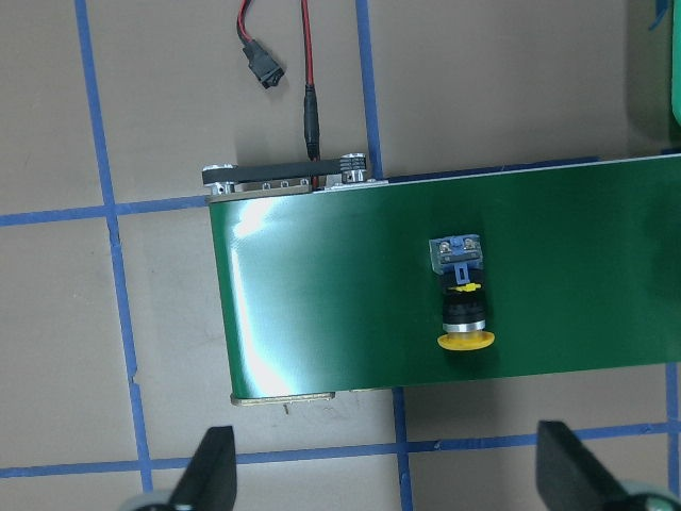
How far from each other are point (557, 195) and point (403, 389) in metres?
0.210

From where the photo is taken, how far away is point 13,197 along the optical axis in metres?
0.441

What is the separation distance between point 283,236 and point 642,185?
0.256 m

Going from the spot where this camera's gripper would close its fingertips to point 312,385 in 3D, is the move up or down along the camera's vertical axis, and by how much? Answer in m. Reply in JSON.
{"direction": "down", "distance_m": 0.039}

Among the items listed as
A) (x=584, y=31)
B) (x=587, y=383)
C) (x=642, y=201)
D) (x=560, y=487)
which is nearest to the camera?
(x=560, y=487)

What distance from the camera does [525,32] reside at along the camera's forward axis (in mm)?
408

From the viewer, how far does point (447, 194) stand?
0.353 meters

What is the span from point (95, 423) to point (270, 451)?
0.166 m

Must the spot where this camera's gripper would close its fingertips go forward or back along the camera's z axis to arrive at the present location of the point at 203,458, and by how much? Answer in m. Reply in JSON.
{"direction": "back", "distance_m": 0.035}

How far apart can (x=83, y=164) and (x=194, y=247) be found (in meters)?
0.122

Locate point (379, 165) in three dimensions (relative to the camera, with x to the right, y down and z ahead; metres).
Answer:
(0.031, -0.079, 0.423)

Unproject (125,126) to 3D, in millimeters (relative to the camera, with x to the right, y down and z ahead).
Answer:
(-190, -115, 430)

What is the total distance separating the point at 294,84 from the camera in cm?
41.9

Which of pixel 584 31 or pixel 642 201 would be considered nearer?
pixel 642 201

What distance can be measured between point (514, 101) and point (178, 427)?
415 mm

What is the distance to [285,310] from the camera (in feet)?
1.200

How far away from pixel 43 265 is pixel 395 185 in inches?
12.91

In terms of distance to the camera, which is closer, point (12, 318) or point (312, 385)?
point (312, 385)

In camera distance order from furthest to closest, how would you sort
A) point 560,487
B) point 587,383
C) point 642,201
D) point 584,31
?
1. point 587,383
2. point 584,31
3. point 642,201
4. point 560,487

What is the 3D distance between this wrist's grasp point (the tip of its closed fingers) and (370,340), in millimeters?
205

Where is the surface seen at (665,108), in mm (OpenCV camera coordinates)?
(267, -124, 408)

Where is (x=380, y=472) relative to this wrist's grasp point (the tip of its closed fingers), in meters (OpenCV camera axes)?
(0.021, 0.138, 0.290)

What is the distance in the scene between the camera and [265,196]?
1.177 ft

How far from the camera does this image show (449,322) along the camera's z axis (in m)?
0.356

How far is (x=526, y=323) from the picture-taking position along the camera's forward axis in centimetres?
35.8

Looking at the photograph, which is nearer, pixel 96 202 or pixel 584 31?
pixel 584 31

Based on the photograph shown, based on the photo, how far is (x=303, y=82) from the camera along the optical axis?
1.373 feet
